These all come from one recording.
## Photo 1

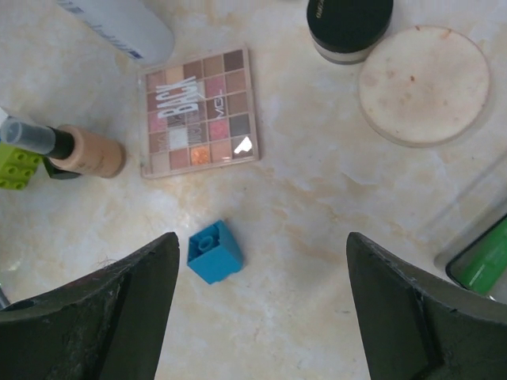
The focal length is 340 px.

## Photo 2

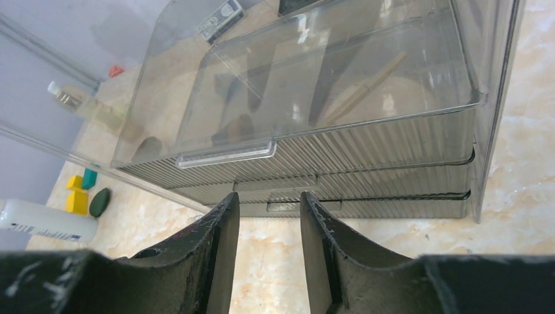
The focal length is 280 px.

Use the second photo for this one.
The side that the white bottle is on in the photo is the left.
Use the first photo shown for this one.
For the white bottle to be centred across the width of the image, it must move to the right.
